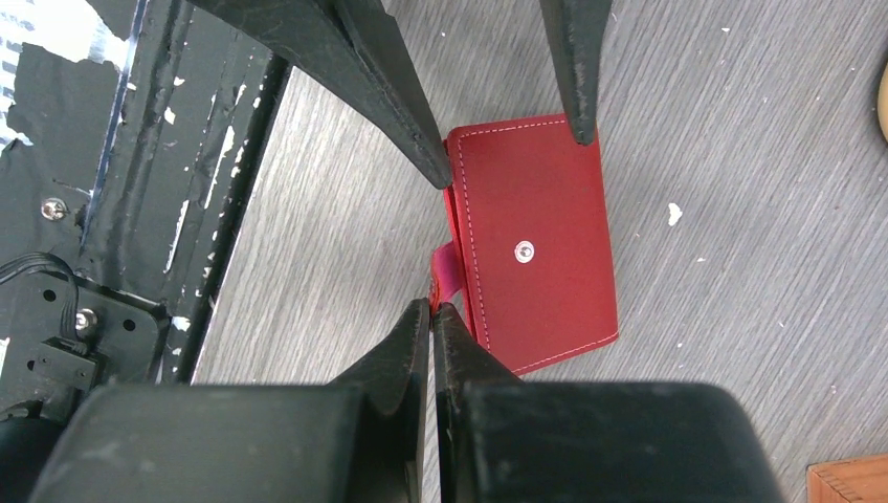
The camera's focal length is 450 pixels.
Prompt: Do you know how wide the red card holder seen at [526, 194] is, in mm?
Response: 71 mm

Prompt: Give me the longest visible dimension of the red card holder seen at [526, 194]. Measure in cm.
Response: 10.1 cm

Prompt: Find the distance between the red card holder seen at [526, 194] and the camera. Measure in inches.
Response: 7.1 in

